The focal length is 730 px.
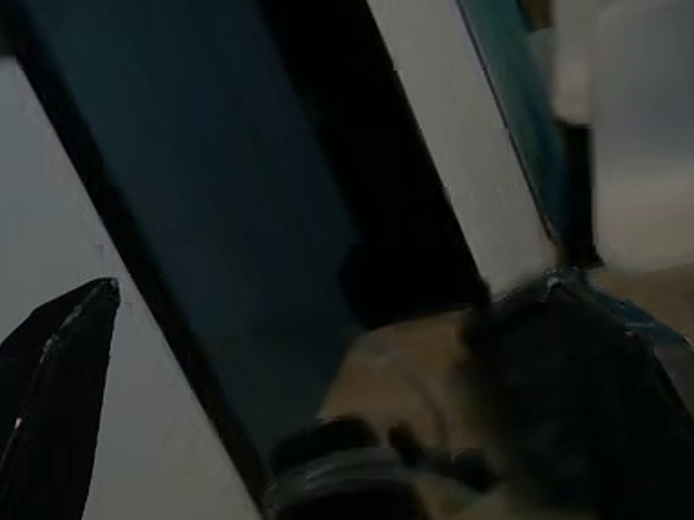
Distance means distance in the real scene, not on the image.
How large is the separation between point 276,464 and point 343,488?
4.9 centimetres

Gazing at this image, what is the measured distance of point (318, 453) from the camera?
1.309 feet

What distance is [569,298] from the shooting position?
0.106 metres

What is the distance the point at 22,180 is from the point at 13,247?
0.166 ft

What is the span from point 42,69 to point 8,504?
53.9 cm

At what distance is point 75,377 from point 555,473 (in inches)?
13.90

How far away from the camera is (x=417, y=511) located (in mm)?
386

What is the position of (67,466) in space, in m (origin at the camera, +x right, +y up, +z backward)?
(-0.033, -0.024, -0.083)

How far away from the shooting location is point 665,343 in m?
0.087

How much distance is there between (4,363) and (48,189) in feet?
1.474

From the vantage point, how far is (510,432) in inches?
17.83

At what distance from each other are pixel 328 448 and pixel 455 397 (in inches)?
5.44

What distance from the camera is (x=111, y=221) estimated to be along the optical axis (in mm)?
540

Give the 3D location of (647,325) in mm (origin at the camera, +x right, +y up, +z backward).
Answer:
(36, -8, -91)

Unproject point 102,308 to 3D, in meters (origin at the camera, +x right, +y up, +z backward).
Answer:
(-0.034, -0.007, -0.098)

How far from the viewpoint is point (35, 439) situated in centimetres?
7.4

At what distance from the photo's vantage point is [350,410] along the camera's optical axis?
555 millimetres

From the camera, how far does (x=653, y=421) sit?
0.274ft
